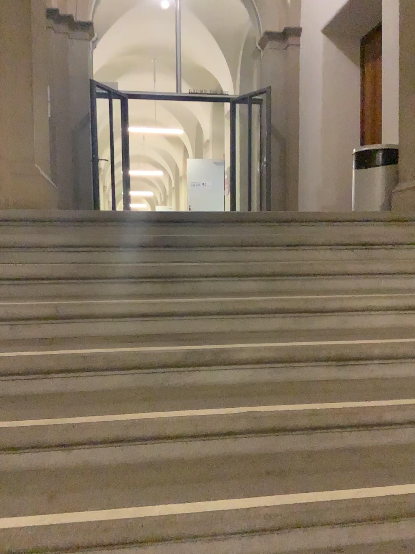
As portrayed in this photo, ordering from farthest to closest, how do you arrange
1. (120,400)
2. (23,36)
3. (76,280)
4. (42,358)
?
(23,36), (76,280), (42,358), (120,400)

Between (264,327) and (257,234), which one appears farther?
(257,234)

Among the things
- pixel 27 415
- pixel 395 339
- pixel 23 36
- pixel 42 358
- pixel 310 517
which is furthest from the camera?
pixel 23 36

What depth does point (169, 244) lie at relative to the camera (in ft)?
9.55

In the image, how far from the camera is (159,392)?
1.88 meters

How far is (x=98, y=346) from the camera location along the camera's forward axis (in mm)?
2114

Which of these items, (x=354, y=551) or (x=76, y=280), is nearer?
(x=354, y=551)

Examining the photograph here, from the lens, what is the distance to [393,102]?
169 inches

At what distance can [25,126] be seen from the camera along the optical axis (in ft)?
10.8

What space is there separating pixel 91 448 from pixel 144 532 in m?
0.36

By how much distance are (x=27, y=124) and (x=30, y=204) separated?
534mm

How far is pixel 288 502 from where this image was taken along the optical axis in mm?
1416

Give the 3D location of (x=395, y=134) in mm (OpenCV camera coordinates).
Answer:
(1576, -1193, 4349)

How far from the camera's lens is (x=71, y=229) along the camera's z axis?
9.55 feet

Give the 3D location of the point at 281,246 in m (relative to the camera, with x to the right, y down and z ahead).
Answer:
(0.43, -0.18, 3.03)

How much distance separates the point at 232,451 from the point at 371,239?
1.84 metres

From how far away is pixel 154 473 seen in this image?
1.59m

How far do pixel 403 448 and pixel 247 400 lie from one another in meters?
0.55

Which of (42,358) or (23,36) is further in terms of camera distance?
(23,36)

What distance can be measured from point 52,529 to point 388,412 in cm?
117

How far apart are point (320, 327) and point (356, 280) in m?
0.52

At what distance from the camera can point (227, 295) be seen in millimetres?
2510

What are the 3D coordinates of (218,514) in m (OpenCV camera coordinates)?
(0.03, 0.64, 1.39)
